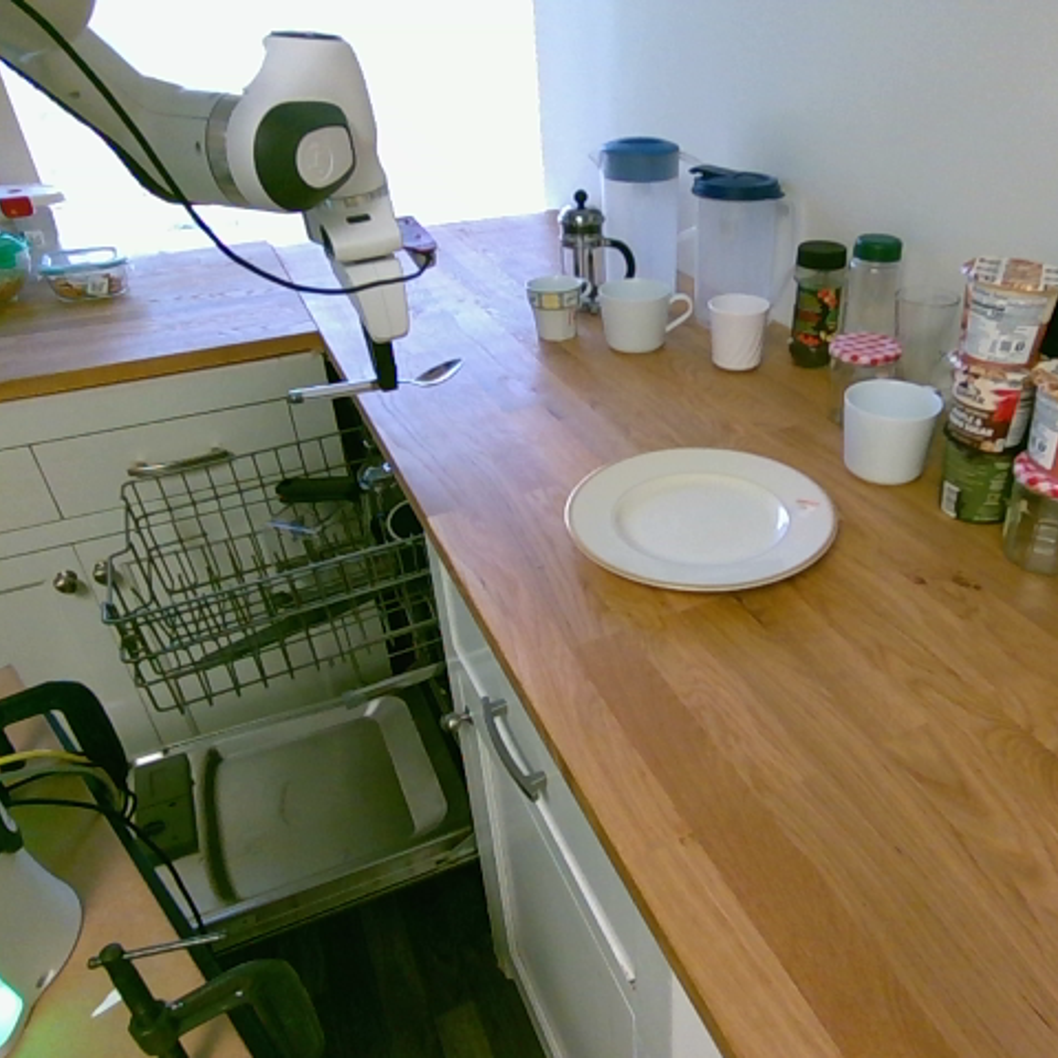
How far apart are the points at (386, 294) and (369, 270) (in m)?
0.026
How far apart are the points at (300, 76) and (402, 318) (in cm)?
21.4
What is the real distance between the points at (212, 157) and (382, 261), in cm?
15.7
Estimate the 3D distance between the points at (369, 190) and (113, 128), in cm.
20.3
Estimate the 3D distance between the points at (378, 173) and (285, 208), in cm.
11.3
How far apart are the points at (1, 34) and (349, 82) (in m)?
0.278
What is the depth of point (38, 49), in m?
0.535
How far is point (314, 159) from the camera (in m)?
0.711
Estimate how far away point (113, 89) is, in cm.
66.2
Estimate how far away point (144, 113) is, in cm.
69.6
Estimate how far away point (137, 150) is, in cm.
71.5
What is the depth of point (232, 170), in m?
0.702
